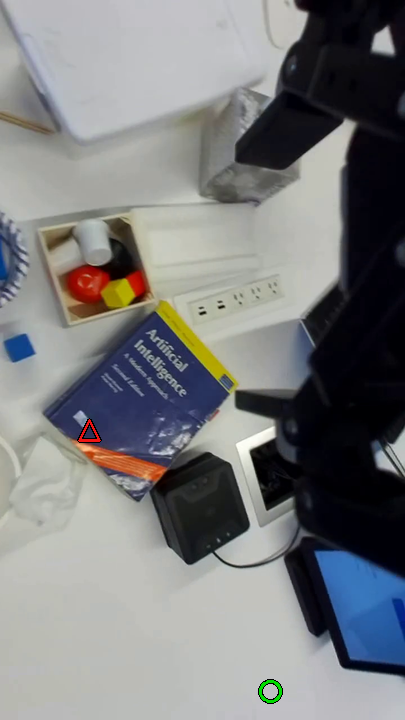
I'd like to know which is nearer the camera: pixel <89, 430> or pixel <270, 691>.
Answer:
pixel <89, 430>
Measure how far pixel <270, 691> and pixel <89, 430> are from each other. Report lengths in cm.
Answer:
roughly 60.4 centimeters
